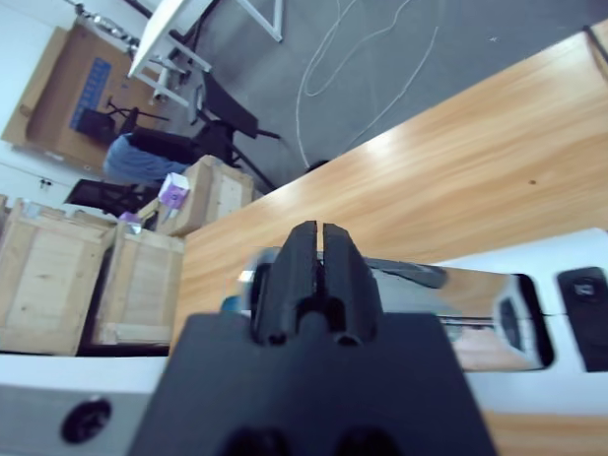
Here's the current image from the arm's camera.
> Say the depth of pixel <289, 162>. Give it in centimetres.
Approx. 208.0cm
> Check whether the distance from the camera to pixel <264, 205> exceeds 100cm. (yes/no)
No
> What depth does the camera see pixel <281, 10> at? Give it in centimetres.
Approx. 286.7cm
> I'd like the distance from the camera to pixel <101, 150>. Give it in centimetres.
Approx. 375.0cm
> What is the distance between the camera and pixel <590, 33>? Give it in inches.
Approx. 13.9in
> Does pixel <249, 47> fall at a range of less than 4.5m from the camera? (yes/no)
Yes
